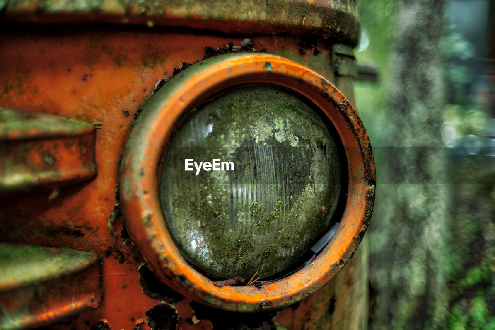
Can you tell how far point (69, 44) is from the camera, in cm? Its depth is about 28 cm.
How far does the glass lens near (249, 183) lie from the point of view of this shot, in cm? Its depth is about 31 cm.
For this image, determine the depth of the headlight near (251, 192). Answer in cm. About 31 cm from the camera.
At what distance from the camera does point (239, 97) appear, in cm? About 31 cm from the camera.
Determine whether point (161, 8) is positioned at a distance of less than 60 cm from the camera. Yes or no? yes
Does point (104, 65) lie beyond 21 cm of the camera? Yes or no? yes
